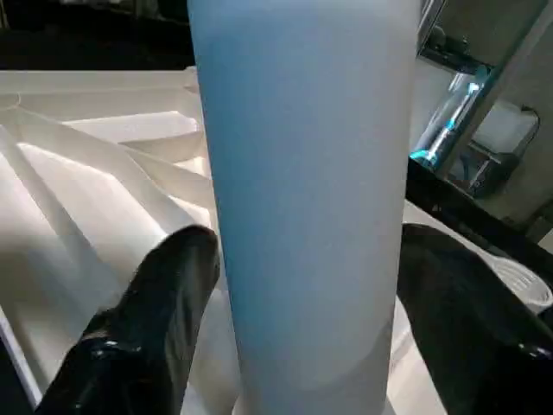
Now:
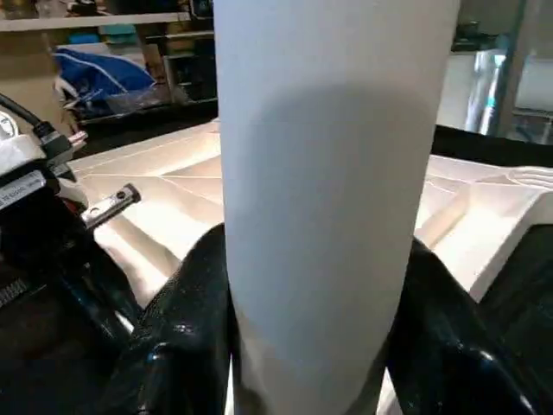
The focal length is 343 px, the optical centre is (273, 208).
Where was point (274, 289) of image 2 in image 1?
out of view
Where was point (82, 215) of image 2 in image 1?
out of view
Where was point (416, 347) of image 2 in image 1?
on the gripper
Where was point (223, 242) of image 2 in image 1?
on the gripper
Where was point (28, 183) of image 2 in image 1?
out of view
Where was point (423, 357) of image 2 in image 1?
on the gripper
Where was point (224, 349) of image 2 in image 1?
on the gripper
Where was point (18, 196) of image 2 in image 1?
out of view
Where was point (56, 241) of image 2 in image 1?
out of view
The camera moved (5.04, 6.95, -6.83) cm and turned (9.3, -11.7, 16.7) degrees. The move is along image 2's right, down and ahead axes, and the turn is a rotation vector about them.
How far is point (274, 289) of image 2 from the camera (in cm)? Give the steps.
In image 1: out of view, so can't triangulate
Depth by eye ≈ 6.1 cm
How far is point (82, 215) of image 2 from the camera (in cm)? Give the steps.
In image 1: out of view, so can't triangulate
Depth by eye ≈ 24.6 cm
